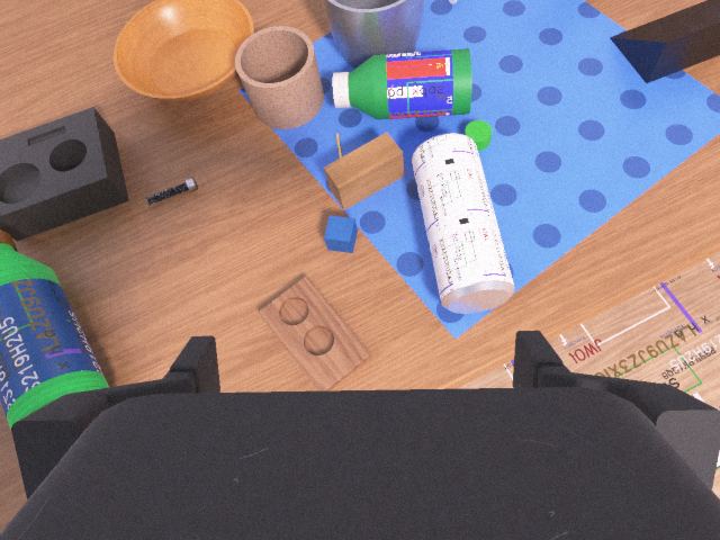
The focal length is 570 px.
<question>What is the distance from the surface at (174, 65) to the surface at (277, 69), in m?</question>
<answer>roughly 0.11 meters</answer>
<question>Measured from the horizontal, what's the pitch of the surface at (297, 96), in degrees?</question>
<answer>roughly 89°</answer>
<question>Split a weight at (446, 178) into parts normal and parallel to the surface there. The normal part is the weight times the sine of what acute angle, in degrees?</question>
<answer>roughly 75°</answer>
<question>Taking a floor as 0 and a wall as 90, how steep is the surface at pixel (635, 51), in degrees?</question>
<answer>roughly 90°</answer>
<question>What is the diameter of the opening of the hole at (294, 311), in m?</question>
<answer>roughly 0.02 meters</answer>
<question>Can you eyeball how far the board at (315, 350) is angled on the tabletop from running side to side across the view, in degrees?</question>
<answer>roughly 52°</answer>
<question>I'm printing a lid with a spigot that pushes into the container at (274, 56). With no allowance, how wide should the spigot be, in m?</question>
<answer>roughly 0.06 meters</answer>
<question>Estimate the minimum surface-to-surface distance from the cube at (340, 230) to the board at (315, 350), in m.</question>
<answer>roughly 0.03 meters</answer>
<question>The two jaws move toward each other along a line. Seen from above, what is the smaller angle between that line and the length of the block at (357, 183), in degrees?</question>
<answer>roughly 30°</answer>
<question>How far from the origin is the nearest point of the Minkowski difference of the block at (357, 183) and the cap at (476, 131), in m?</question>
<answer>roughly 0.06 meters</answer>
